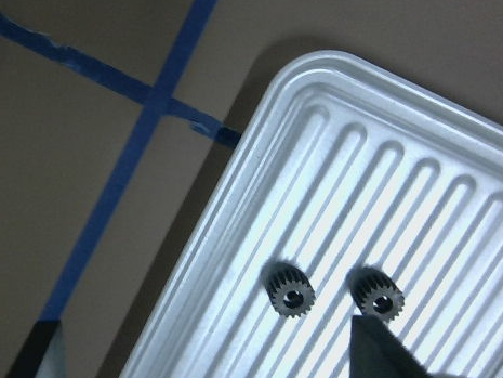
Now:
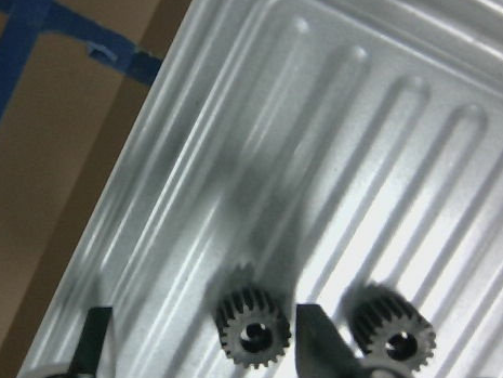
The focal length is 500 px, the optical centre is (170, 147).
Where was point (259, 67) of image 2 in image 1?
[297, 136]
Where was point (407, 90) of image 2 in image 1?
[389, 149]
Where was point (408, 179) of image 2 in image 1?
[389, 203]
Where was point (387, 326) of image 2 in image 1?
[374, 292]
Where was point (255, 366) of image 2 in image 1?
[292, 316]
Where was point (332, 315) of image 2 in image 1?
[341, 286]
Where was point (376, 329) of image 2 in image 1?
[367, 294]
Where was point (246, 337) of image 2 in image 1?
[286, 299]
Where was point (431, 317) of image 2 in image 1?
[403, 287]
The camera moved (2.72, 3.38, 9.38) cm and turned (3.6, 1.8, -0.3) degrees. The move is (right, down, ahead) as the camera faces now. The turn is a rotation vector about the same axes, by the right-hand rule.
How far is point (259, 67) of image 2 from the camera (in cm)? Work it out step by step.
In image 1: (297, 136)
Lens distortion: small
Corrected for the turn = (297, 136) rotated by (-3.6, -1.8, 0.3) degrees = (280, 168)
Disparity in y = 168 - 67 = 101 px
Pixels from centre = 168 - 147 = 21 px
Depth = (focal length · move down - pixels from centre · move ahead) / disparity = (500 · 3.38 - 21 · 9.38) / 101 = (1690 - 196.98) / 101 = 1493.02 / 101 = 14.8 cm
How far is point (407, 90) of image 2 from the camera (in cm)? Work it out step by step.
In image 1: (389, 149)
Lens distortion: small
Corrected for the turn = (389, 149) rotated by (-3.6, -1.8, 0.3) degrees = (371, 181)
Disparity in y = 181 - 90 = 91 px
Pixels from centre = 181 - 147 = 34 px
Depth = (focal length · move down - pixels from centre · move ahead) / disparity = (500 · 3.38 - 34 · 9.38) / 91 = (1690 - 318.92) / 91 = 1371.08 / 91 = 15.1 cm
